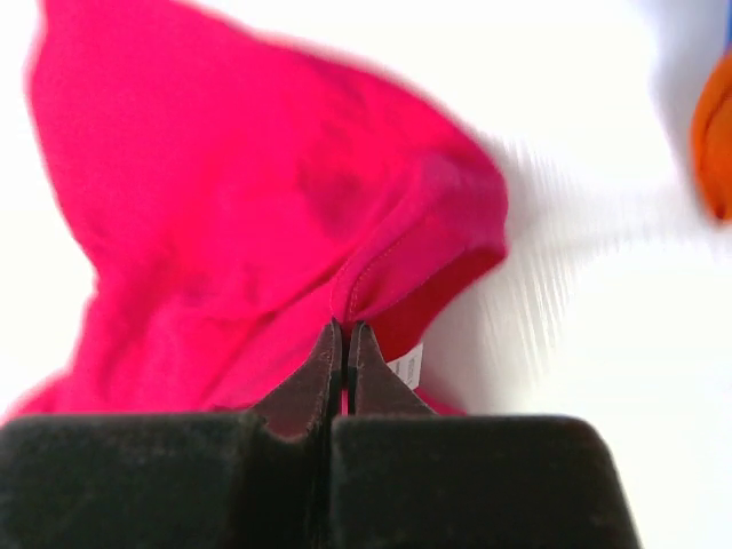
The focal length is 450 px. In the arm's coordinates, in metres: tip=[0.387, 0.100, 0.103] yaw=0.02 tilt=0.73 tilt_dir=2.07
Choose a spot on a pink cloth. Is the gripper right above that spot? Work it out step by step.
Pink cloth: at (255, 191)
Where the gripper would land: (398, 297)
Gap right in the image ≈ -0.086 m
Gap up in the image ≈ 0.044 m
Image right, in the arm's axes = (cos(yaw), sin(yaw)) = (cos(0.02), sin(0.02)) = (1.000, 0.020)
Image up, in the arm's axes = (-sin(yaw), cos(yaw)) = (-0.020, 1.000)
Move = gap right · image right + gap up · image up = -0.086 · (1.000, 0.020) + 0.044 · (-0.020, 1.000) = (-0.087, 0.042) m
Goal = tip + move = (0.387, 0.100) + (-0.087, 0.042) = (0.300, 0.142) m
Length of the move = √((-0.087)² + 0.042²) = 0.097 m
Lined up (within 0.02 m)? 0.097 ≥ 0.02, so no
